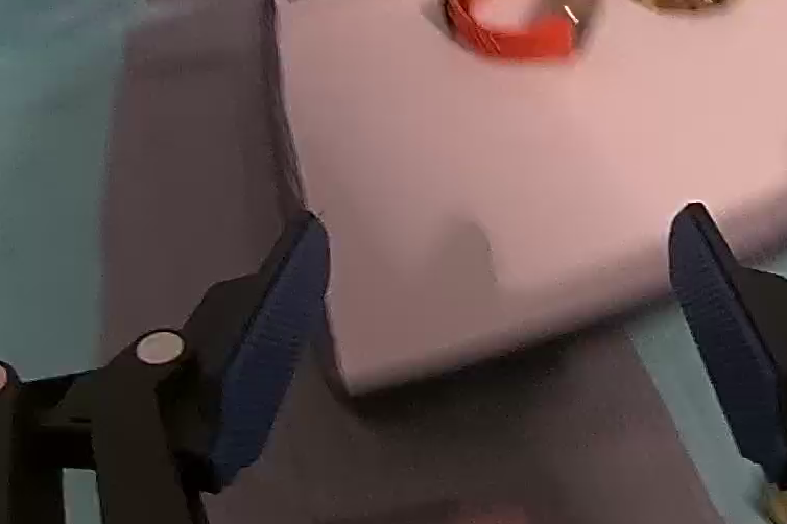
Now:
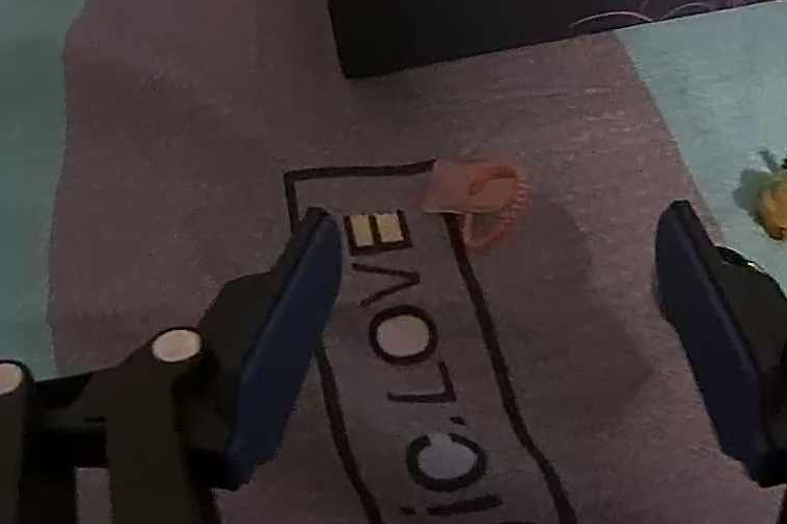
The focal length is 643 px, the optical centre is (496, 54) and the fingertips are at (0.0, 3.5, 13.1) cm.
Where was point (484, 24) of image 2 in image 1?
[494, 341]
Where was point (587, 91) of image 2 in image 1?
[600, 410]
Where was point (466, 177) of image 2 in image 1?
[487, 517]
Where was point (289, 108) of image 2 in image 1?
[316, 453]
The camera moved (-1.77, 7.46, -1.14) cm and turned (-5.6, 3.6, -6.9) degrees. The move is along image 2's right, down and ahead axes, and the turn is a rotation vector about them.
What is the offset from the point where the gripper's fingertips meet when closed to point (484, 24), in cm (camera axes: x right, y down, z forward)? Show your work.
Same point in image 1: (494, 341)
Lens distortion: too large to triangulate
Depth: about 17.4 cm
Right of the camera = (x - centre x) * depth / focal length = (484 - 496) * 17.4 / 643 = -0.3 cm
Down from the camera = (y - centre y) * depth / focal length = (24 - 54) * 17.4 / 643 = -0.8 cm
Offset = (right, down, depth) - fingertips = (-0.3, -0.8, 17.4) - (0.0, 3.5, 13.1) = (-0.3, -4.3, 4.3) cm
Between the fingers? no
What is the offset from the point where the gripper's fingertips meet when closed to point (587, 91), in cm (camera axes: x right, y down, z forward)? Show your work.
Same point in image 1: (600, 410)
Lens distortion: too large to triangulate
Depth: about 17.9 cm
Right of the camera = (x - centre x) * depth / focal length = (587 - 496) * 17.9 / 643 = 2.5 cm
Down from the camera = (y - centre y) * depth / focal length = (91 - 54) * 17.9 / 643 = 1.0 cm
Offset = (right, down, depth) - fingertips = (2.5, 1.0, 17.9) - (0.0, 3.5, 13.1) = (2.5, -2.5, 4.8) cm
Between the fingers? no
